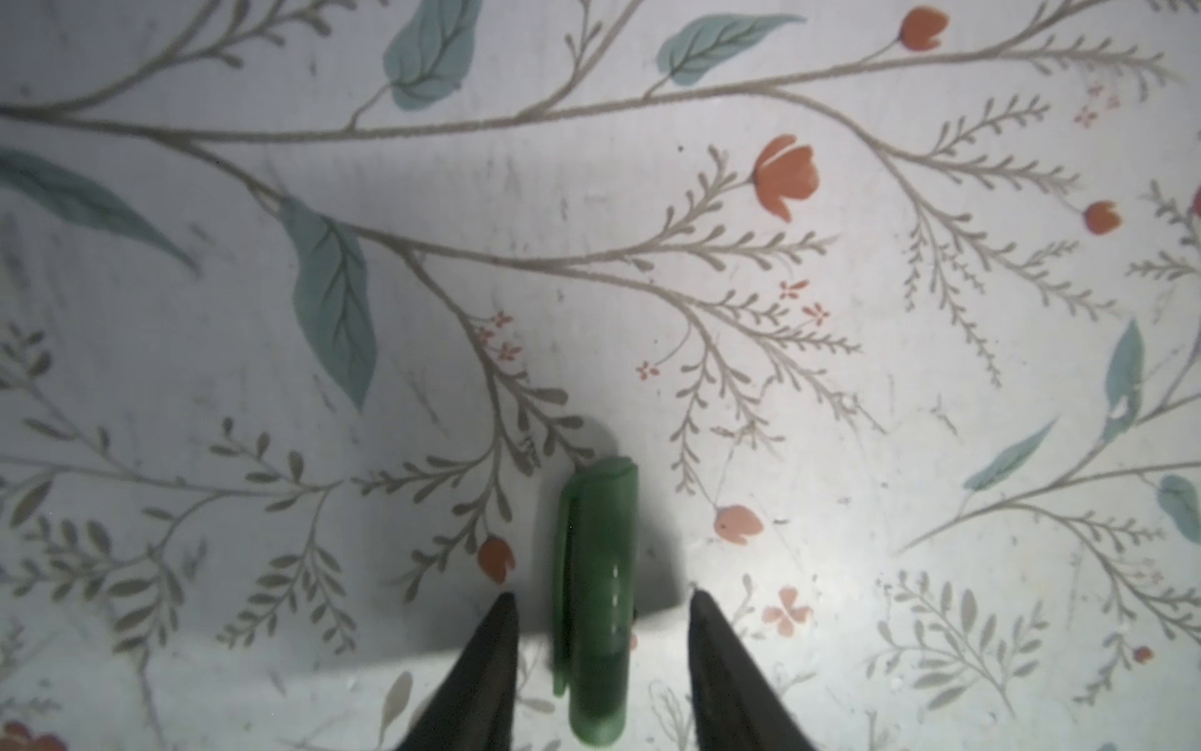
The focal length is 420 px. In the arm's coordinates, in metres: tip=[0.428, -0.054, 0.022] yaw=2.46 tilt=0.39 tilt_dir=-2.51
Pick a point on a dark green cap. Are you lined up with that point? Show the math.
Dark green cap: pixel (594, 552)
Where the gripper would land: (600, 613)
Gap right in the picture ≈ -0.002 m
Gap up in the picture ≈ 0.018 m
Picture right, in the arm's axes = (cos(yaw), sin(yaw)) = (cos(2.46), sin(2.46)) = (-0.777, 0.630)
Picture up, in the arm's axes = (-sin(yaw), cos(yaw)) = (-0.630, -0.777)
Move = gap right × picture right + gap up × picture up = -0.002 × (-0.777, 0.630) + 0.018 × (-0.630, -0.777) = (-0.010, -0.015) m
Goal = tip + move = (0.428, -0.054) + (-0.010, -0.015) = (0.418, -0.069) m
Distance to move = √((-0.010)² + (-0.015)²) = 0.018 m
Lined up (within 0.02 m)? 0.018 < 0.02, so yes
